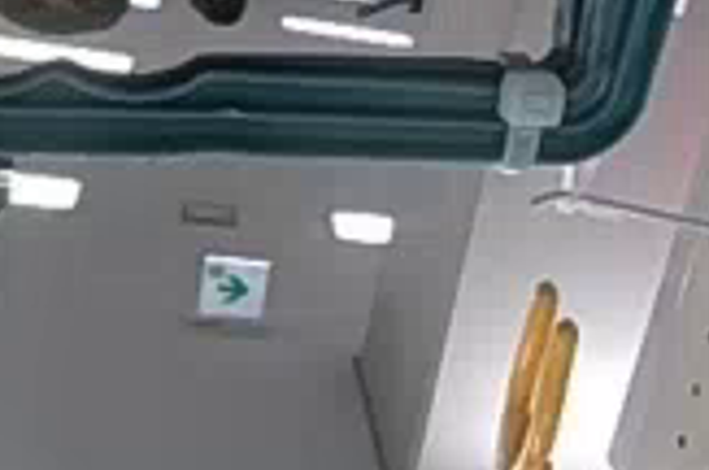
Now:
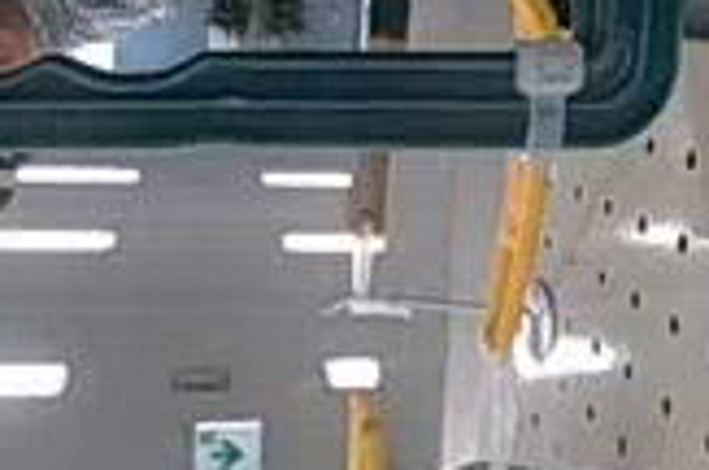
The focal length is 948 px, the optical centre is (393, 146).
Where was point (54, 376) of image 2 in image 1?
[66, 191]
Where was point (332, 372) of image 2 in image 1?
[339, 223]
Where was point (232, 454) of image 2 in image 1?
[238, 289]
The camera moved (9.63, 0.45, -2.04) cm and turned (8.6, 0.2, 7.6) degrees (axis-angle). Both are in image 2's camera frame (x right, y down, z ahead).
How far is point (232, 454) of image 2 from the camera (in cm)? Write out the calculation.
In image 1: (238, 289)
Lens distortion: small
With the camera's turn undone = (238, 289) rotated by (-8.6, -0.2, -7.6) degrees = (260, 459)
Parallax in x = 260 - 232 = 28 px
Pixels from centre = 260 - 393 = -133 px
Depth = (focal length · move right - pixels from centre · move ahead) / parallax = (948 · 9.63 - (-133) · (-2.04)) / 28 = (9129.24 - 271.32) / 28 = 8857.92 / 28 = 316.4 cm
